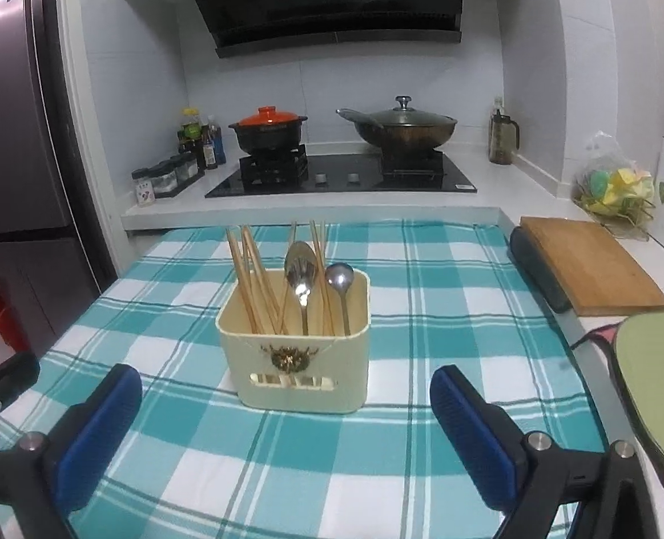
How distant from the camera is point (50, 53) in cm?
55.9

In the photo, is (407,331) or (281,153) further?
(281,153)

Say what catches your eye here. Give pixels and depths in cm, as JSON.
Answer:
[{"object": "teal-and-white checked cloth", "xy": [290, 484], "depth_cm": 31.2}, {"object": "cream plastic utensil caddy", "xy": [297, 363], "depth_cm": 34.5}]

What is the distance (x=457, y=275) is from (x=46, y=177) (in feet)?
3.75

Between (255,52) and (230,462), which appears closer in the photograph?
(230,462)

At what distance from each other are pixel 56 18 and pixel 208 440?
3.417 ft

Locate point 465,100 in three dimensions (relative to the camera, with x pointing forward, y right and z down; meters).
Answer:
(1.150, 0.522, -0.628)

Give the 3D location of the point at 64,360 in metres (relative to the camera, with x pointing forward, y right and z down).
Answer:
(0.450, -0.444, 0.160)

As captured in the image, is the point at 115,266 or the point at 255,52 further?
the point at 255,52

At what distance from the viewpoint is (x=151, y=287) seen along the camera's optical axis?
0.65 m

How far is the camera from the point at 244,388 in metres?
0.38

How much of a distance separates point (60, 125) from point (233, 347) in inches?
32.80

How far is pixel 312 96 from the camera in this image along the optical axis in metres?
1.21

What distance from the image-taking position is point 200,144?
47.33 inches

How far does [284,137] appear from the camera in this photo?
1.00 meters

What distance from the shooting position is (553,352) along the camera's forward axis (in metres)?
0.44

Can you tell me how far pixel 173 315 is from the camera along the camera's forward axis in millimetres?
563

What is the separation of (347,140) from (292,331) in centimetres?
104.0
